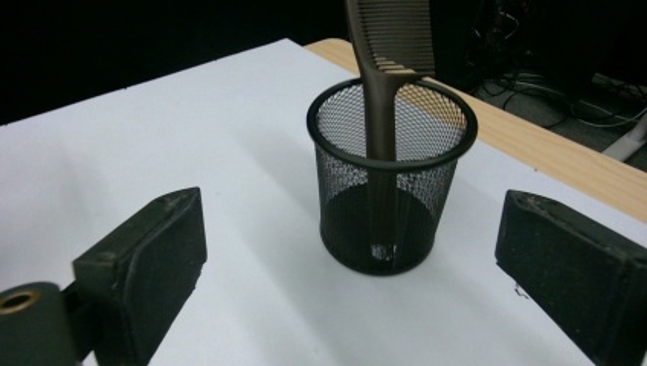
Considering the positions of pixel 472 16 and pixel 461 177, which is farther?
pixel 472 16

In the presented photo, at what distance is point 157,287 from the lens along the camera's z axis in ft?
0.206

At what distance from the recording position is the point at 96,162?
0.319 meters

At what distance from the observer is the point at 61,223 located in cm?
26.5

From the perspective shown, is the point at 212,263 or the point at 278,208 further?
the point at 278,208

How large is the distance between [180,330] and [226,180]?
131mm

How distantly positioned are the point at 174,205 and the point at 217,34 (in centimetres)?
90.0

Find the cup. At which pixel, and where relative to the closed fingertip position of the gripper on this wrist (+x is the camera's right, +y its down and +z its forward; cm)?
[391, 189], offset (2.5, -0.3, 5.4)

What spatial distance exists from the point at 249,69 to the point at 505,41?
165.7cm

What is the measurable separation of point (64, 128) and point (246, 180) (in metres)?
0.236

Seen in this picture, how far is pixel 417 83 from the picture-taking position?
7.73 inches

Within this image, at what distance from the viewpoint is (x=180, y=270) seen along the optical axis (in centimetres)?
7.2

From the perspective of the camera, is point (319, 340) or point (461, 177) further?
point (461, 177)

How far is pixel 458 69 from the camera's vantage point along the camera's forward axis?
1.532 meters

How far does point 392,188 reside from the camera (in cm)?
16.6

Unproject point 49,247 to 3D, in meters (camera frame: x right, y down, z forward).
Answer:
(-0.206, 0.049, 0.248)

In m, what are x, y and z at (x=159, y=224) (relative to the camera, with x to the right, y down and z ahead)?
(-0.031, 0.008, 0.063)

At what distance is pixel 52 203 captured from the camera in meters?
0.281
